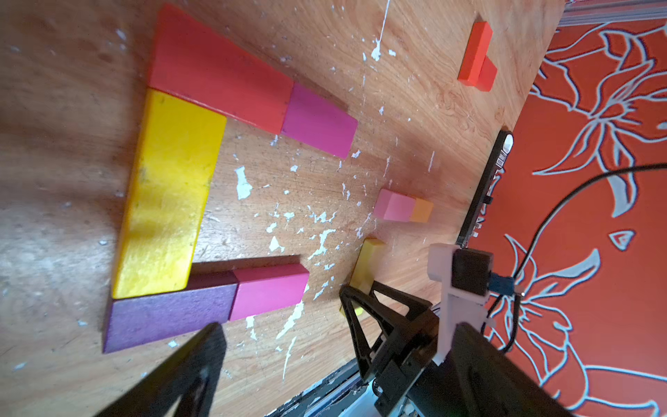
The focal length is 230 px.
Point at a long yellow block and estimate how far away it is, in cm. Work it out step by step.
Pixel: (181, 129)
Endpoints: (150, 294), (187, 101)
Apparent size = √((187 - 150)² + (294 - 101)²) = 197 px
True size ≈ 8.8 cm
Distance from the camera = focal length × true size / apparent size = 230 × 8.8 / 197 = 10.3 cm
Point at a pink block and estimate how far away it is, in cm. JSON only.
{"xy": [318, 125], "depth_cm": 15.0}
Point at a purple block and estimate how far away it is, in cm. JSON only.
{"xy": [147, 319], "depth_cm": 11.8}
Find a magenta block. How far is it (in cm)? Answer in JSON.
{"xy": [394, 206], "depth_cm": 25.3}
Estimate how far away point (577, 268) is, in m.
0.54
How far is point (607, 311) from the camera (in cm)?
50.0
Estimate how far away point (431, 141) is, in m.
0.30
